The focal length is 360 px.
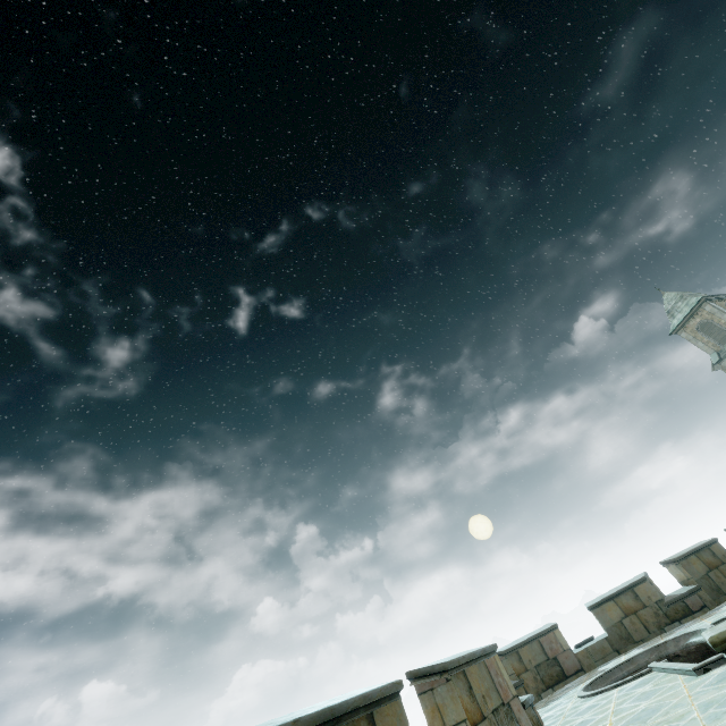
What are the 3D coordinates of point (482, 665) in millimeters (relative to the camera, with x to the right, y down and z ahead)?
(1943, 4909, 5895)

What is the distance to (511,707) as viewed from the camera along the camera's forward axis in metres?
5.75

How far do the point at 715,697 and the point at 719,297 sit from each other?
58009mm

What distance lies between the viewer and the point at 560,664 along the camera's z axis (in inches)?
475

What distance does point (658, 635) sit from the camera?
459 inches

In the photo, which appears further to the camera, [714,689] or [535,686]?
[535,686]

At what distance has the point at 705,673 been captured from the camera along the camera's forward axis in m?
5.52

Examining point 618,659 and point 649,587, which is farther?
point 649,587

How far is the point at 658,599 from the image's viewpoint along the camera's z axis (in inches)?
468

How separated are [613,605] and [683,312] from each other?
49.0 metres

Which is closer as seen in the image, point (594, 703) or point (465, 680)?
point (465, 680)

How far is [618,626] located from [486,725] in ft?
35.7

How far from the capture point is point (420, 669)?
16.9ft

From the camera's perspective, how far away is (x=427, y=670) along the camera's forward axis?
16.7 feet

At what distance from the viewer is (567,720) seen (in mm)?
7082

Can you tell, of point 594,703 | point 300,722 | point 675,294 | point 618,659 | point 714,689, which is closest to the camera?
point 300,722

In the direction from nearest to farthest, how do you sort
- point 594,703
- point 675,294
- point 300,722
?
point 300,722
point 594,703
point 675,294

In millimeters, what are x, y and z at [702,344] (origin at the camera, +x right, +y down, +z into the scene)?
(41825, -2304, 44688)

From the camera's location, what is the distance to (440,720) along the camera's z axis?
482cm

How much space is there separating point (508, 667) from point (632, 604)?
15.5 ft

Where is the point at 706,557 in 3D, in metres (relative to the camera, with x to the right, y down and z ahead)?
(11.78, 6.68, 12.46)

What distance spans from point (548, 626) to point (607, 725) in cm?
867

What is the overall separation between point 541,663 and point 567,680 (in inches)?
32.4
